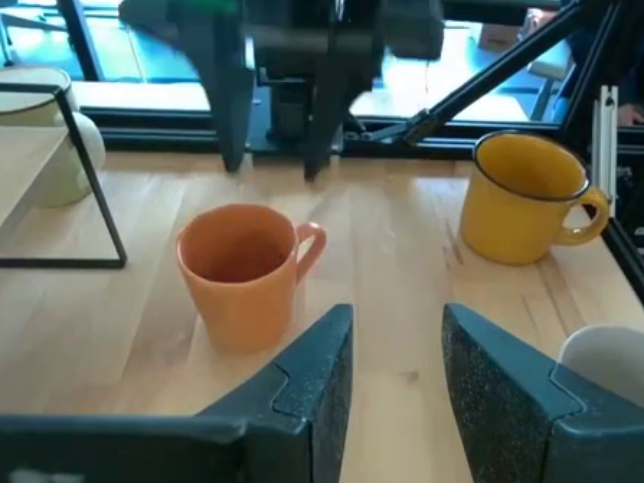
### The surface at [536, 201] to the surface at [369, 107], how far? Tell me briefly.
My estimate is 12.8 in.

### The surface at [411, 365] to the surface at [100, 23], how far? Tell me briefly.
My estimate is 120.4 in.

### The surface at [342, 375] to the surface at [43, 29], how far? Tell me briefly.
My estimate is 135.8 in.

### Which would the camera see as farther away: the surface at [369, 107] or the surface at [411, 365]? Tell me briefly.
The surface at [369, 107] is further away.

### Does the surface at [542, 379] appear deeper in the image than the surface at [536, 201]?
no

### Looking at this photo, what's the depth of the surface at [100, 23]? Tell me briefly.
It's about 108.8 in away.

